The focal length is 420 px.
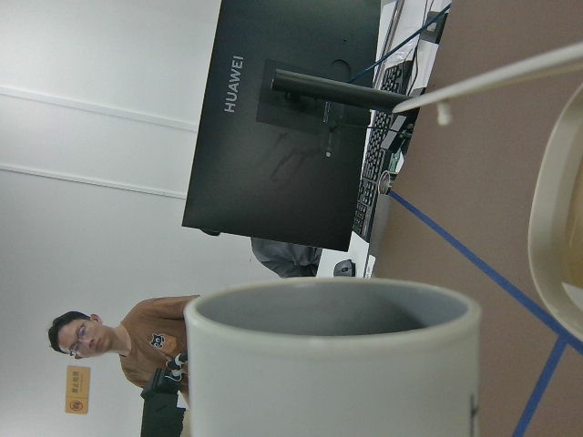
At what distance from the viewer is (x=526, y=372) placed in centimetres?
38.0

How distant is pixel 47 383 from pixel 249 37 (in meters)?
3.038

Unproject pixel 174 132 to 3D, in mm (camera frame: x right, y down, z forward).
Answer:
(-699, -501, 2493)

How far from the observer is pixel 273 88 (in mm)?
720

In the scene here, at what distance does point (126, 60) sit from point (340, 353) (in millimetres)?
2592

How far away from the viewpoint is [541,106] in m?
0.413

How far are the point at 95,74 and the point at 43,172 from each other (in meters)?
0.651

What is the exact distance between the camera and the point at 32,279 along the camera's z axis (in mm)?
2649

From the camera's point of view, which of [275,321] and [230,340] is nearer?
[230,340]

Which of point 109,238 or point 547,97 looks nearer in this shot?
point 547,97

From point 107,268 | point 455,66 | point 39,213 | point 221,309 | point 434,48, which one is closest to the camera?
point 221,309

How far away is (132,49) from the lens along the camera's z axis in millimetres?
2326

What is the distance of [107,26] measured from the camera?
7.455ft

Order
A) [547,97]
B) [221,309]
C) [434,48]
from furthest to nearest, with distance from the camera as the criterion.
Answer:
[434,48] > [547,97] > [221,309]

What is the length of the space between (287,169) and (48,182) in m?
2.210

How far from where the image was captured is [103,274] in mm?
2709

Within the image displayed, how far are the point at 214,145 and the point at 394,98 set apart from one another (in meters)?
0.326

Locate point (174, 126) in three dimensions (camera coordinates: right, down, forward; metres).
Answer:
(-0.696, -0.537, 2.482)

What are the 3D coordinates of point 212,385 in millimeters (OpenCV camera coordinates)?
(-20, 42, 104)

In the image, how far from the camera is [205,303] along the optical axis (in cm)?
14.0

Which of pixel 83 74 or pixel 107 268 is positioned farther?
pixel 107 268

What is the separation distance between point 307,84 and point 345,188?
0.208 metres

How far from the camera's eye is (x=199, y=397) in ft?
0.354
